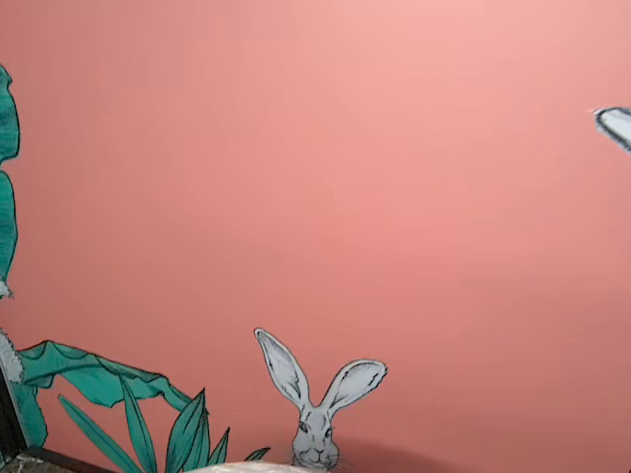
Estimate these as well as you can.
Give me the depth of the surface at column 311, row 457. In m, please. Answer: About 0.664 m.
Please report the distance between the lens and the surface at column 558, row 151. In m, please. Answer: About 0.464 m.
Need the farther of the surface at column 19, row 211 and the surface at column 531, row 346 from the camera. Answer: The surface at column 19, row 211.
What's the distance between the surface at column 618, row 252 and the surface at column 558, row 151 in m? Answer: About 0.103 m.
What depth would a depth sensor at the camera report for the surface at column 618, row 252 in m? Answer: About 0.467 m.
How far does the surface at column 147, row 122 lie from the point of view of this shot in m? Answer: About 0.596 m.
